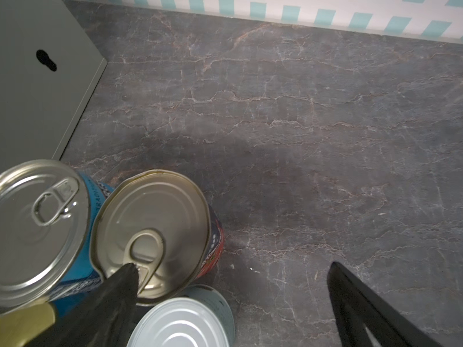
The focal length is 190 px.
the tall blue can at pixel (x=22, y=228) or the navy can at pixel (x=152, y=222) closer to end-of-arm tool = the navy can
